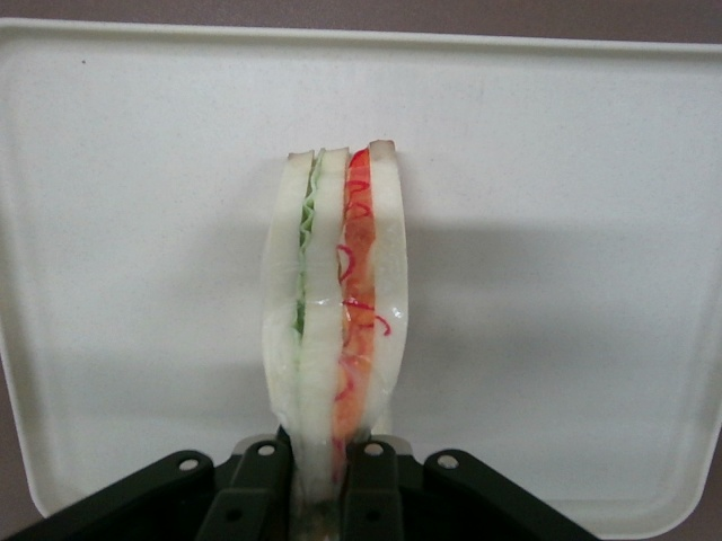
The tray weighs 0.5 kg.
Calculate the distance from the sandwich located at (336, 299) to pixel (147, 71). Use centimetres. Looks like 13.9cm.
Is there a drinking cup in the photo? No, there isn't.
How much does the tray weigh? 0.5 kg
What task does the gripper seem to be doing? Picking up or placing a wrapped sandwich
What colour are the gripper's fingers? The gripper's fingers are black.
